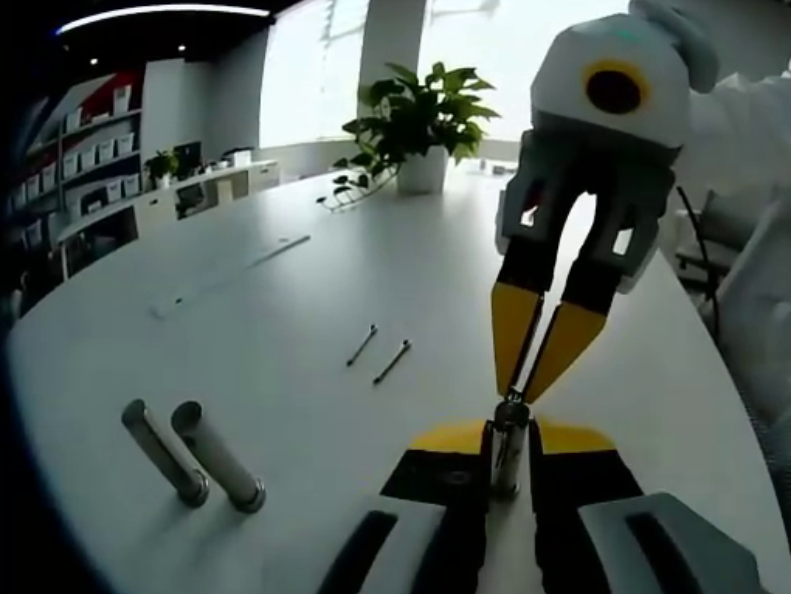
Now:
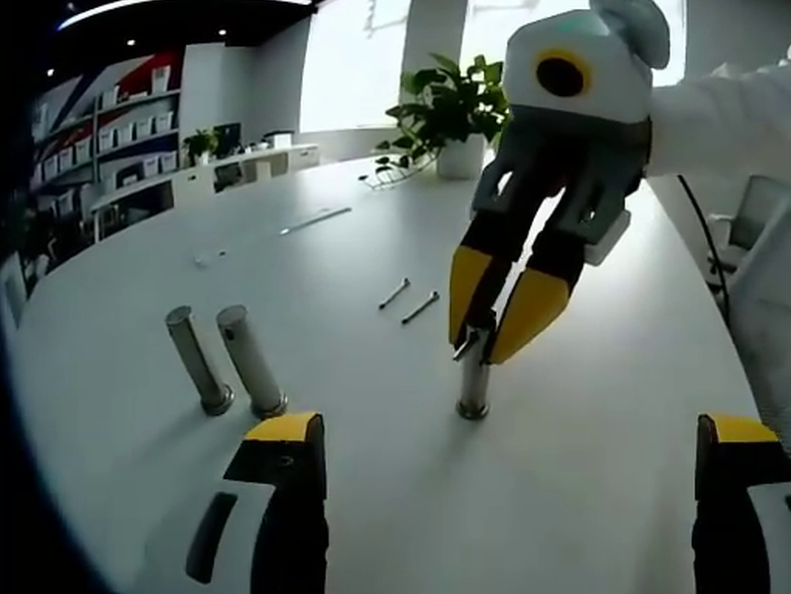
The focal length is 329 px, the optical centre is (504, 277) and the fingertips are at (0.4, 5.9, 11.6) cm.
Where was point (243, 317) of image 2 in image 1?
[198, 415]
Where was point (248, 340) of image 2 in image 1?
[209, 438]
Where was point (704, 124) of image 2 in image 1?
[719, 138]
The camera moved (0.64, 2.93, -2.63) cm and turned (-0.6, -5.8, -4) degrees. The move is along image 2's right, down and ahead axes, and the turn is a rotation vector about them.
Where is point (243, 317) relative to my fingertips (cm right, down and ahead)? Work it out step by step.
Same point in image 1: (198, 415)
Lens distortion: too large to triangulate
Depth ≈ 12.2 cm
Right of the camera ≈ -12.7 cm
Down from the camera ≈ 2.0 cm
Offset = (right, down, depth) - fingertips = (-12.7, 2.0, 12.2) - (0.4, 5.9, 11.6) = (-13.1, -3.9, 0.6) cm
Between the fingers? no
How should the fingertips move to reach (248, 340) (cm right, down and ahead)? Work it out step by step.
Same point in image 1: (209, 438)
Lens distortion: too large to triangulate
Depth ≈ 12.6 cm
Right of the camera ≈ -12.8 cm
Down from the camera ≈ 3.2 cm
Offset = (right, down, depth) - fingertips = (-12.8, 3.2, 12.6) - (0.4, 5.9, 11.6) = (-13.2, -2.7, 1.0) cm
Between the fingers? no
